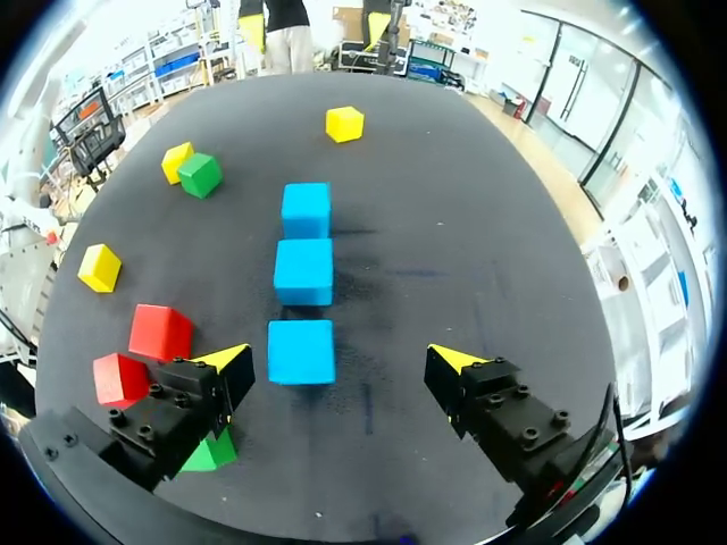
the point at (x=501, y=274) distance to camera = 16.9 cm
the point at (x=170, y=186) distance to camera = 19.9 cm
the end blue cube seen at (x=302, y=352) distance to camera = 10.2 cm
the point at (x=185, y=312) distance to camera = 13.5 cm
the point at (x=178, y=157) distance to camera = 18.2 cm
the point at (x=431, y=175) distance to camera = 22.6 cm
